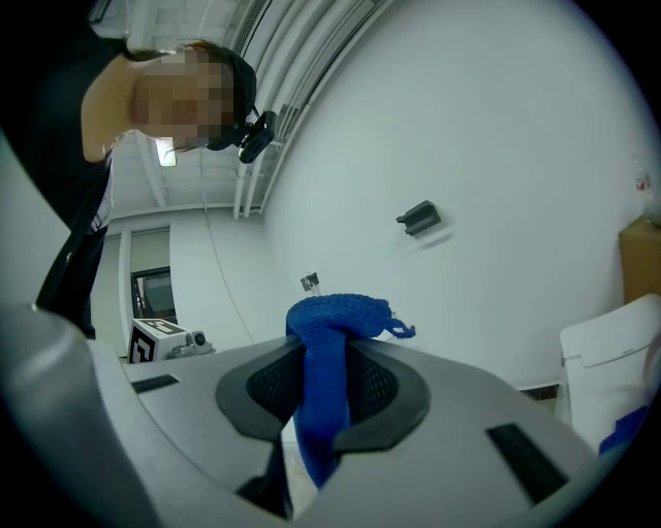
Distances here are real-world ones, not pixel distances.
The estimated distance from the spot at pixel (209, 329) to the spot at pixel (423, 179) is 2.54m.
Seen from the camera, the spot at pixel (272, 223) lies further off than the spot at pixel (423, 179) by about 1.64m.
Of the spot at pixel (255, 275) and the spot at pixel (209, 329), nearest the camera position is the spot at pixel (209, 329).
